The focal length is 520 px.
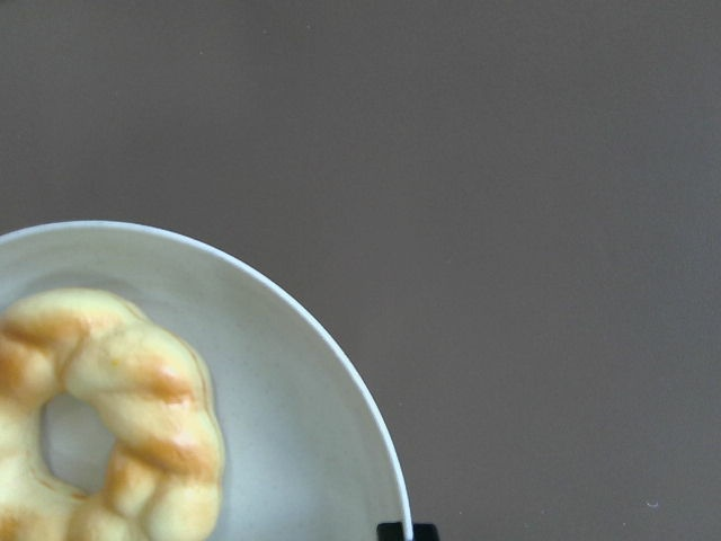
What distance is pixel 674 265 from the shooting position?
25.4cm

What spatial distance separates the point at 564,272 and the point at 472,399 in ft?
0.274

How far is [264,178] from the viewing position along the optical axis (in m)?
0.306

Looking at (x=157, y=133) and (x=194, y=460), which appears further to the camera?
(x=157, y=133)

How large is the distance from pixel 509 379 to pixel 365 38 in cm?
20.0

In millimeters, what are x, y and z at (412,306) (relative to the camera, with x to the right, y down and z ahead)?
(28, 21, 289)

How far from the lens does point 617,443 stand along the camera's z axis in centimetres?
26.5

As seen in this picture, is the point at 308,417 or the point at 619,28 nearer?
the point at 308,417

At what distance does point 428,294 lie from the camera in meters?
0.286

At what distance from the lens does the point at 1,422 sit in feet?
0.527

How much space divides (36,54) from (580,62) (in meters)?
0.335

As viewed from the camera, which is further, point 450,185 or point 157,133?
point 157,133

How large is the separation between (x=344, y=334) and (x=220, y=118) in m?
0.148

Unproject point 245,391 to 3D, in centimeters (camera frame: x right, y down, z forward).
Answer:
(-4.1, 4.3, 18.1)

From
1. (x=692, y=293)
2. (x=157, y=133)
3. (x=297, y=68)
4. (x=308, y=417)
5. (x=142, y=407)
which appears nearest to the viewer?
(x=142, y=407)

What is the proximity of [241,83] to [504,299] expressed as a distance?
19.4 cm

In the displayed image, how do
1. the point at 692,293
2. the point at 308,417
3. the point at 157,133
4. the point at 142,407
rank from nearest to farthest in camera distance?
the point at 142,407 < the point at 308,417 < the point at 692,293 < the point at 157,133

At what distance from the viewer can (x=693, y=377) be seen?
0.255m

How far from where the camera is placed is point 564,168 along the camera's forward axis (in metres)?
0.265

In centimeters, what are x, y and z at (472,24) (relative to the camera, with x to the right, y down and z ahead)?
(5.8, -12.8, 27.2)

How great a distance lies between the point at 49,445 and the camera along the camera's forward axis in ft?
0.561

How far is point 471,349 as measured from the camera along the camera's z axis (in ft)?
0.925

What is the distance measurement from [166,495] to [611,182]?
0.238 m
